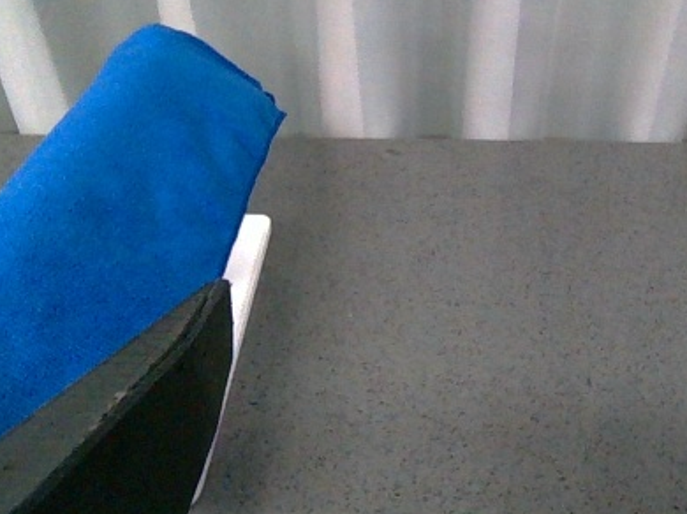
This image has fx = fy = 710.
If you want to line up with the blue towel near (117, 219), is it a left or a right move?
Left.
How far does the TCP still need to travel forward to reach the level of the blue towel?
7.6 in.
